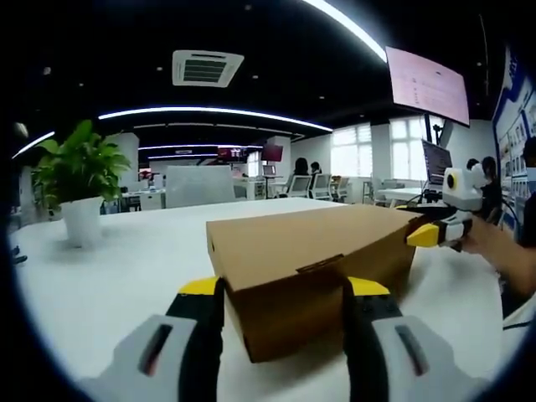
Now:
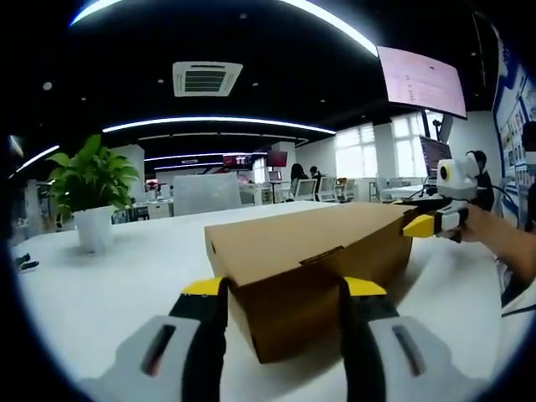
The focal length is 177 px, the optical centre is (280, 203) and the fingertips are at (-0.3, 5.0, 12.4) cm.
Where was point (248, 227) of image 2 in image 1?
[247, 225]
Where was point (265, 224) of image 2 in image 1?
[264, 222]
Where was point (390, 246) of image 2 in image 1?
[393, 254]
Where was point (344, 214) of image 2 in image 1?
[346, 217]
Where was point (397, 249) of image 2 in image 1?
[399, 257]
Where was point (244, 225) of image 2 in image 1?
[243, 223]
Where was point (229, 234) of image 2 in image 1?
[227, 232]
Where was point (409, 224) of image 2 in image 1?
[413, 232]
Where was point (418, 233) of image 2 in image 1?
[422, 242]
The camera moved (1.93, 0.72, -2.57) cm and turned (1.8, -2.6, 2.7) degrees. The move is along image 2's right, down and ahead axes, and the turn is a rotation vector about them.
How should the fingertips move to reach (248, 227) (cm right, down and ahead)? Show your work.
Same point in image 1: (247, 225)
Lens distortion: small
Corrected for the turn = (247, 225) rotated by (-1.8, 2.6, -2.7) degrees = (256, 232)
Parallax in x = 256 - 248 = 8 px, too small to triangulate
Estimated depth ~ 19.2 cm
Right of the camera = (x - centre x) * depth / focal length = (248 - 280) * 19.2 / 177 = -3.5 cm
Down from the camera = (y - centre y) * depth / focal length = (227 - 203) * 19.2 / 177 = 2.6 cm
From the fingertips = (right, down, depth) - fingertips = (-3.5, 2.6, 19.2) - (-0.3, 5.0, 12.4) = (-3.2, -2.4, 6.8) cm
Would the fingertips close on that exact spot? no
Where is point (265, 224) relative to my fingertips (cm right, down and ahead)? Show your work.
Same point in image 1: (264, 222)
Lens distortion: small
Corrected for the turn = (264, 222) rotated by (-1.8, 2.6, -2.7) degrees = (273, 228)
Parallax in x = 273 - 265 = 8 px, too small to triangulate
Estimated depth ~ 20.3 cm
Right of the camera = (x - centre x) * depth / focal length = (265 - 280) * 20.3 / 177 = -1.7 cm
Down from the camera = (y - centre y) * depth / focal length = (224 - 203) * 20.3 / 177 = 2.4 cm
From the fingertips = (right, down, depth) - fingertips = (-1.7, 2.4, 20.3) - (-0.3, 5.0, 12.4) = (-1.4, -2.6, 7.9) cm
Would the fingertips close on that exact spot? no
